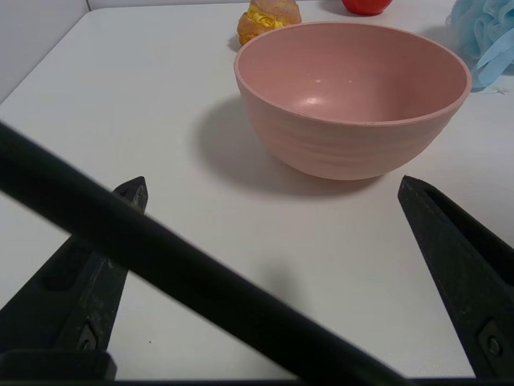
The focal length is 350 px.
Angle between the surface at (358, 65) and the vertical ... 15 degrees
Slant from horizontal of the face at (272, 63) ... 74 degrees
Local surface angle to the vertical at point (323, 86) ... 32 degrees
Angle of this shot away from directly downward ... 45 degrees
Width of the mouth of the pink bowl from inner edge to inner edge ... 0.137 metres
